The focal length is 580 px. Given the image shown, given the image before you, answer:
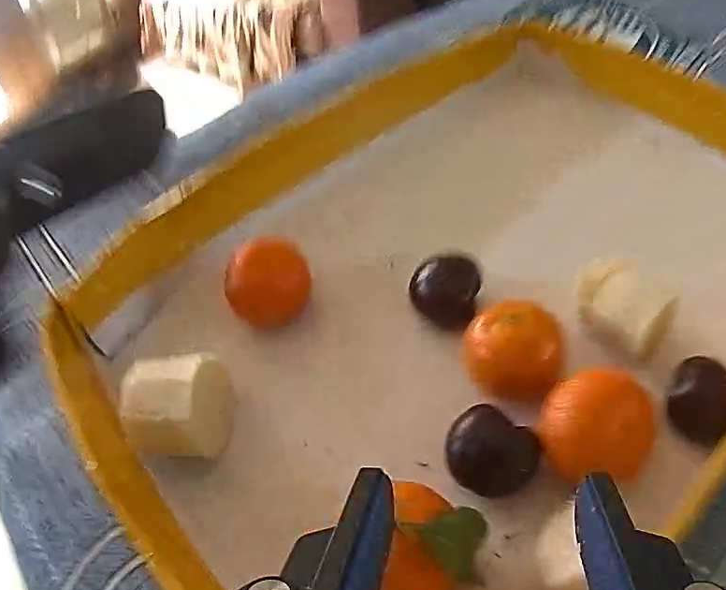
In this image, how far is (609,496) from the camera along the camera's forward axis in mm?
91

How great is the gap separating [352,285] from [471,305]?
56mm

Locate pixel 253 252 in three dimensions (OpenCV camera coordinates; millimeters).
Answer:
(-45, -17, 229)

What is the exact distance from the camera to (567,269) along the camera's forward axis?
0.767ft

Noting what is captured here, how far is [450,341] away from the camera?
22.0 centimetres

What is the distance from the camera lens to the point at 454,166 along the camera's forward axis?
0.290m

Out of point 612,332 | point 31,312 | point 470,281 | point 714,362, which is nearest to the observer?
point 714,362

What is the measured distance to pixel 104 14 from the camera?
2605mm

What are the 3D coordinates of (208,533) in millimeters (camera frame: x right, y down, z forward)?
(-57, 80, 183)

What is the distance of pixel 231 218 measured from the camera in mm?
271

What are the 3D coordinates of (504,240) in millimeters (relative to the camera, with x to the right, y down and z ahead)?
(63, -25, 251)

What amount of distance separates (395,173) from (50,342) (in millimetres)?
184

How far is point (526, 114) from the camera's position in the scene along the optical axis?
31.2cm

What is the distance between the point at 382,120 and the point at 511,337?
0.164 meters

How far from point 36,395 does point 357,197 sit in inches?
7.19

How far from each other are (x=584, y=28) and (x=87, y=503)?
0.442 meters

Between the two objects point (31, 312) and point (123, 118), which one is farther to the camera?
point (31, 312)

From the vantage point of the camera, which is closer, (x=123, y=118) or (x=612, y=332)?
(x=123, y=118)

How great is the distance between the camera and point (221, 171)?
10.07 inches

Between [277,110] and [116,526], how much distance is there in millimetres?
262

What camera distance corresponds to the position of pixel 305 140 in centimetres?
27.8

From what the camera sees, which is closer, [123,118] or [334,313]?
[123,118]

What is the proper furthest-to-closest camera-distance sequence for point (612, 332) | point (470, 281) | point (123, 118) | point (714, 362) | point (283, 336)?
point (283, 336) > point (470, 281) > point (612, 332) > point (714, 362) > point (123, 118)
